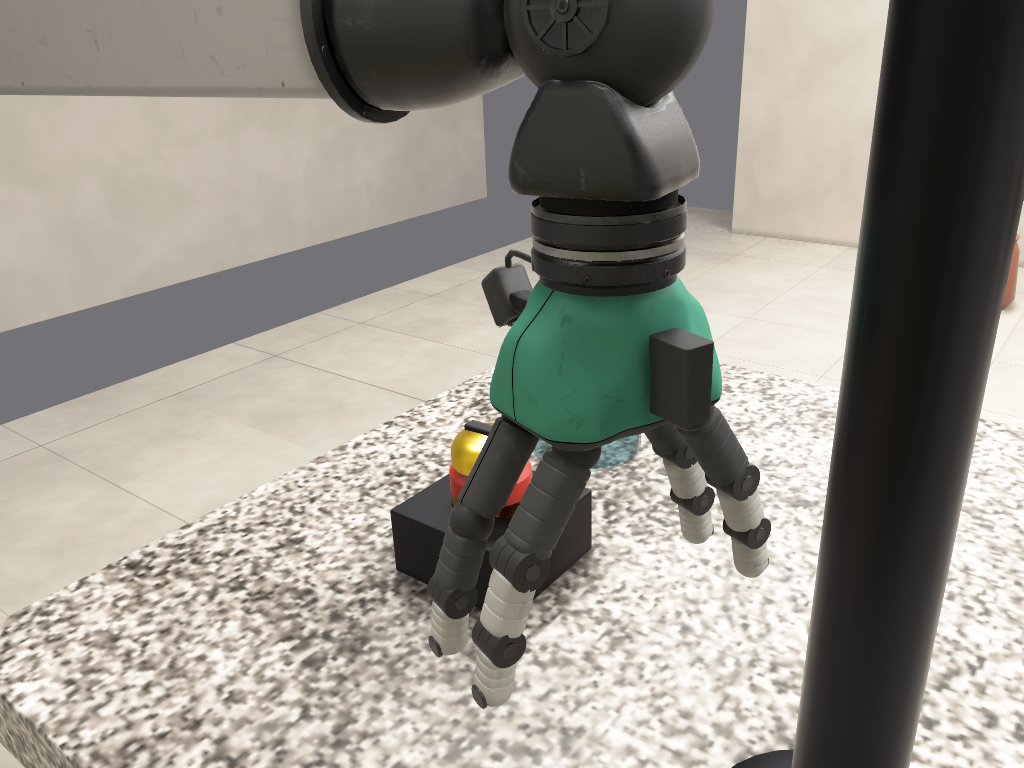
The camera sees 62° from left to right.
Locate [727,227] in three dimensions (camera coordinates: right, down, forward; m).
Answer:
(1.401, -1.018, 5.530)

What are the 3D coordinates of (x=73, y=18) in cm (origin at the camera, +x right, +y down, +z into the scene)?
(-19.9, -16.6, 38.6)

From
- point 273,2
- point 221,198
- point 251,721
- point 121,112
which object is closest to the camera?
point 273,2

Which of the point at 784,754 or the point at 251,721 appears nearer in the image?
the point at 784,754

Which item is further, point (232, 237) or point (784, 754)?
point (232, 237)

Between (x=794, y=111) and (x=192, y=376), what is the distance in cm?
361.9

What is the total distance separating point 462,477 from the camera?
55.9 centimetres

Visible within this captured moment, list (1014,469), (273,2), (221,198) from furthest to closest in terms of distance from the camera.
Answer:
(221,198) > (1014,469) > (273,2)

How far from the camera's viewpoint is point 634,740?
0.45 meters

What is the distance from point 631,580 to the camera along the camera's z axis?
22.72 inches

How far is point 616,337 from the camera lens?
1.020 ft

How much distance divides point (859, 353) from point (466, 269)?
459.9cm

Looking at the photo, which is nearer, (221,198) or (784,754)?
(784,754)

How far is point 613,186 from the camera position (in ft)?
0.95

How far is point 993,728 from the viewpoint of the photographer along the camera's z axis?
1.472 feet

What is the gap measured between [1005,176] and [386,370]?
328.0cm

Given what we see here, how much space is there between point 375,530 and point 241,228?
4.73 meters

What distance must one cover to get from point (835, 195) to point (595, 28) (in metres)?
5.11

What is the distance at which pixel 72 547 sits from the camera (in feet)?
7.68

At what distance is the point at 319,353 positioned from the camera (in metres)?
3.66

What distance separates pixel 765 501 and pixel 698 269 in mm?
4134

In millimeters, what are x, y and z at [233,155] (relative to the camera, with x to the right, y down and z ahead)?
(-1594, -1308, 4867)

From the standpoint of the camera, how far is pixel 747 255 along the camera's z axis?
4.88m
